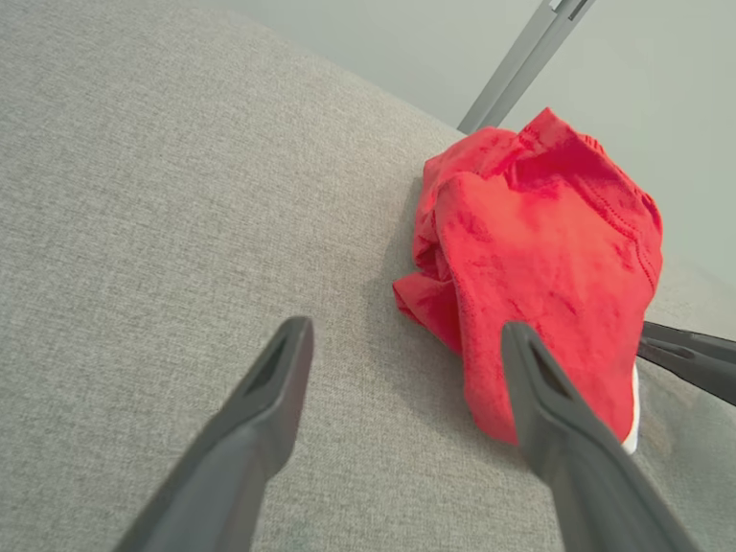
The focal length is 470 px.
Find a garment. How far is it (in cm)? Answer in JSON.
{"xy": [540, 258], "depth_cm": 19.1}
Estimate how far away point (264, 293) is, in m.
0.196
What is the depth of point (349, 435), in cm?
18.1
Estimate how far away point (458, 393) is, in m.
0.219
